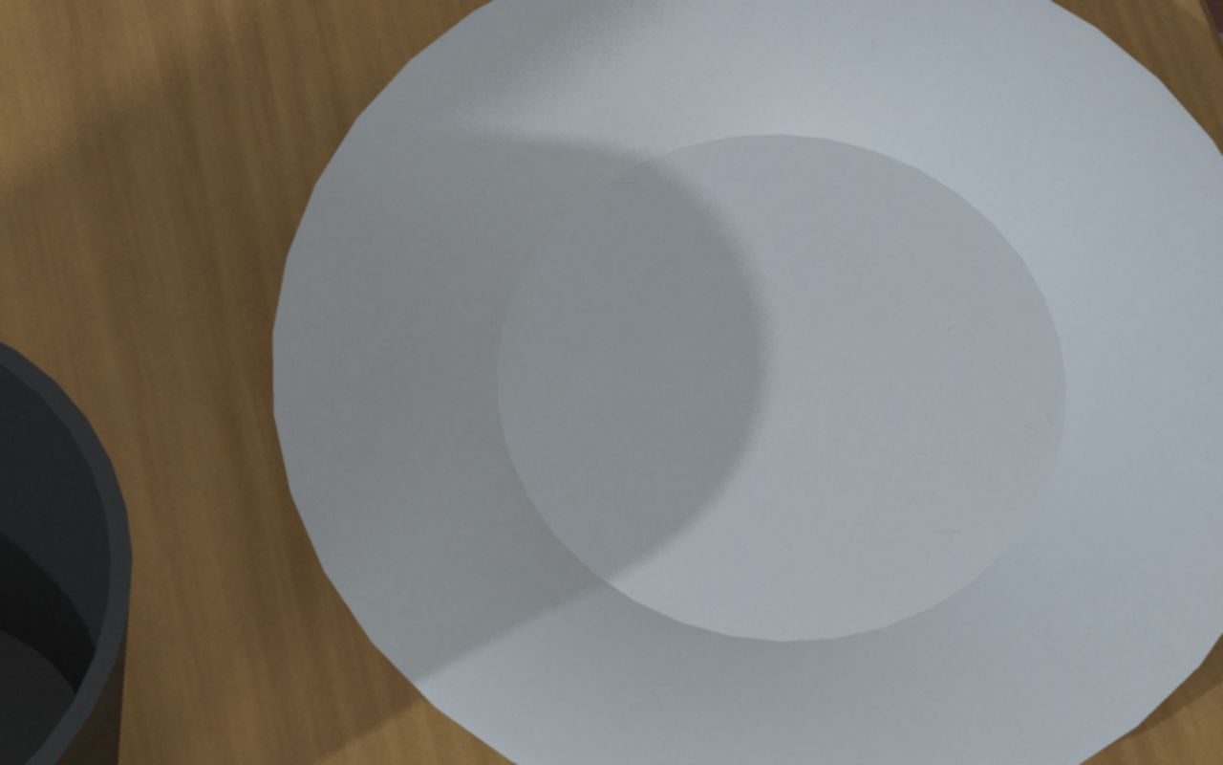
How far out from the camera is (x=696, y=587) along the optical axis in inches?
19.93

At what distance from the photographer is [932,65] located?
546 mm

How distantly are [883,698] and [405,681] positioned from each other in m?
0.079

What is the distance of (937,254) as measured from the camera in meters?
0.536

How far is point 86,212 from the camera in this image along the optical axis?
0.543 m

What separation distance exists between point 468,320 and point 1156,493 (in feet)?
0.399

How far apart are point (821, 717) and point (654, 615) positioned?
1.34 inches

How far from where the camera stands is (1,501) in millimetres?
466

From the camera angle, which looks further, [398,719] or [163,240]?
[163,240]

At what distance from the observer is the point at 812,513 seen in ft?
1.682

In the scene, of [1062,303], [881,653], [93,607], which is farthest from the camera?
[1062,303]

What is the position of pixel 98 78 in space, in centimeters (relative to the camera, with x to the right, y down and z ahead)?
(-9.4, -5.6, 55.6)

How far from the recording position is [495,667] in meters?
0.490

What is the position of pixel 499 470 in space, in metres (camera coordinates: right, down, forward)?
(-0.019, 0.015, 0.514)

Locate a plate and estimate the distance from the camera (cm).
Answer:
(768,382), 52.4 cm

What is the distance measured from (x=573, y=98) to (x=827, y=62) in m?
0.047

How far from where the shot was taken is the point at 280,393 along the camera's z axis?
1.672 feet

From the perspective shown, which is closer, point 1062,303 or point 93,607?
point 93,607
